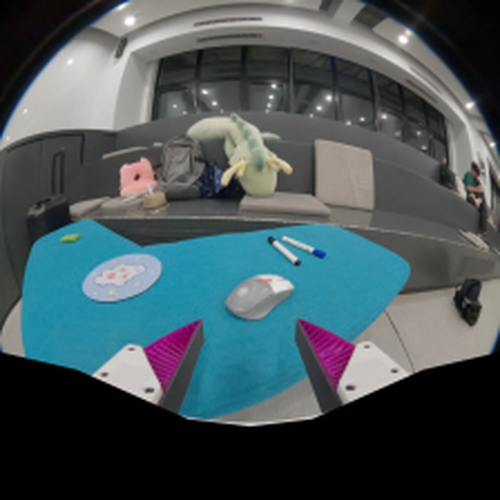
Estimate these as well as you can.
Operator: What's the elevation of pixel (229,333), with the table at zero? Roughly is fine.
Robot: ~0 cm
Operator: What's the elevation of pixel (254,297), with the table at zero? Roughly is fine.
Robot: ~3 cm
